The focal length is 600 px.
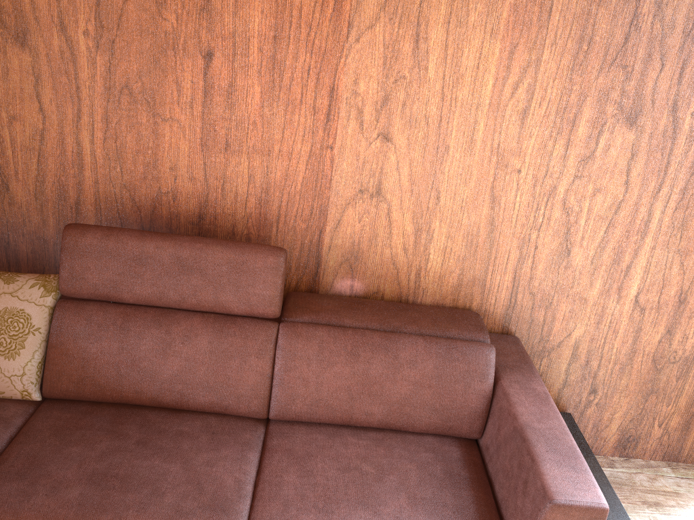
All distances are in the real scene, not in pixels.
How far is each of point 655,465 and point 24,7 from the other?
2.57 meters

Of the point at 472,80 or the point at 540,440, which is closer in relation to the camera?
the point at 540,440

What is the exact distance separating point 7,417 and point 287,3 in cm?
134

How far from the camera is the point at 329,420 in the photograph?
171 cm

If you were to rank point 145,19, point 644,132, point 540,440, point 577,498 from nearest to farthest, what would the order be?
1. point 577,498
2. point 540,440
3. point 145,19
4. point 644,132

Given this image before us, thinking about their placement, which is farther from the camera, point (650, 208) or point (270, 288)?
point (650, 208)

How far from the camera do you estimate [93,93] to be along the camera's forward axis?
1.73 meters

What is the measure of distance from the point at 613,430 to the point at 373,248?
3.77 ft

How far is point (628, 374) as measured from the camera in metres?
2.12

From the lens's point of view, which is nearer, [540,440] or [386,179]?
[540,440]

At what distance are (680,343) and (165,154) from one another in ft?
5.97

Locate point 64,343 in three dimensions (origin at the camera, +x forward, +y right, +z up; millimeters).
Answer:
(1665, -810, -222)

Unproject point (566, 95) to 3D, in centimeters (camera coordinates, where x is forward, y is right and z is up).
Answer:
(176, 61, 49)

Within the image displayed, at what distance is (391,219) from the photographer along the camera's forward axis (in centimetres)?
189

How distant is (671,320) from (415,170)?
1034mm

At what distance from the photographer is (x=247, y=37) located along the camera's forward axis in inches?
66.3

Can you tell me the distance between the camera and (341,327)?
1767 mm

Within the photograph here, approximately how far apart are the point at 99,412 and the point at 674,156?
6.01ft

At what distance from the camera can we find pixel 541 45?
1.70 meters

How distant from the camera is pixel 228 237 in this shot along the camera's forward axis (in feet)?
6.26

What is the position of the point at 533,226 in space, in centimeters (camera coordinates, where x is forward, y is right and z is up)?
(191, 56, 12)

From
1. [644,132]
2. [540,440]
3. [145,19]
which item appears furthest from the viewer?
[644,132]

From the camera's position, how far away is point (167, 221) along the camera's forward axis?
1.88 meters
